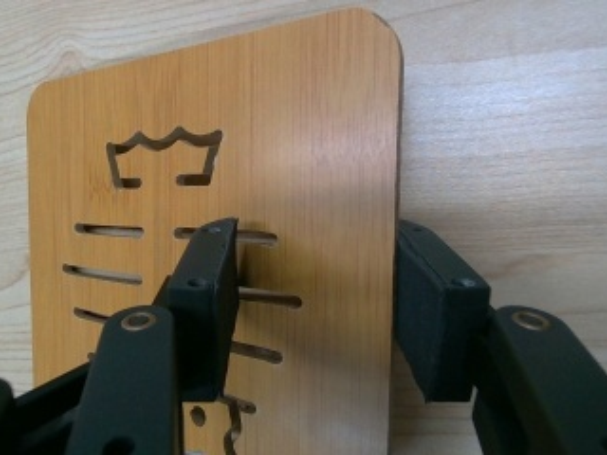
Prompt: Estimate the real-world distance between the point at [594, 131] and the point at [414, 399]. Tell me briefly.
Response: I'd say 8.7 centimeters.

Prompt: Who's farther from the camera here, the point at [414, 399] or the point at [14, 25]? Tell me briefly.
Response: The point at [14, 25] is the more distant one.

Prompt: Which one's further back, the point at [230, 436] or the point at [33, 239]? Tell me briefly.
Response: The point at [33, 239] is the more distant one.

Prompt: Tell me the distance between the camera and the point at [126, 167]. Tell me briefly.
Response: 12.1 centimeters, roughly.

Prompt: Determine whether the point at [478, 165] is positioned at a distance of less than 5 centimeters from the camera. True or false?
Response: false

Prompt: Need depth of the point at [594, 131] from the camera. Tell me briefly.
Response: Approximately 11.0 centimeters.

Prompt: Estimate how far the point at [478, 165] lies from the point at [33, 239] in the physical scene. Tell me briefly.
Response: 15.3 centimeters

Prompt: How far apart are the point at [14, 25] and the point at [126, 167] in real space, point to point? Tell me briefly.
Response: About 9.1 centimeters apart.

